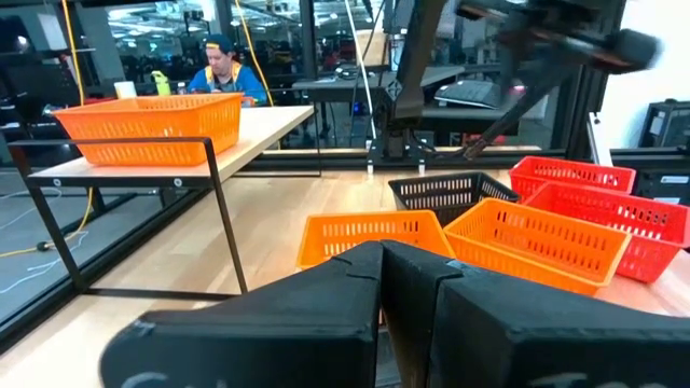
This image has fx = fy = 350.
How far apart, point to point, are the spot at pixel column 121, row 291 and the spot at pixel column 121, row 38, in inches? About 136.0in
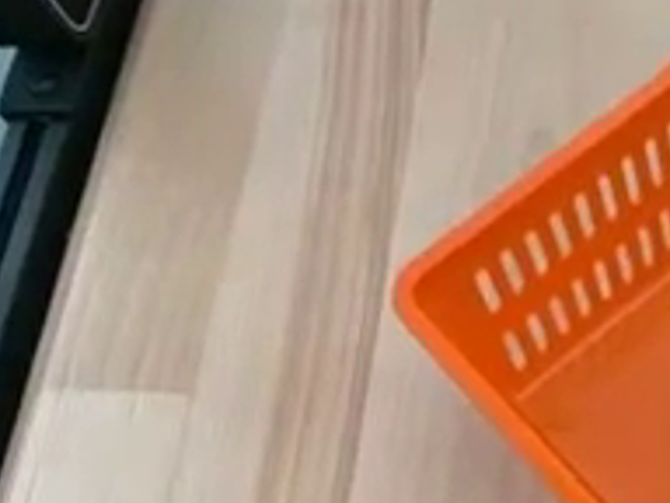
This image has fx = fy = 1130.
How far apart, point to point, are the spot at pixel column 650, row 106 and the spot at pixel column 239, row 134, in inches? About 5.4in
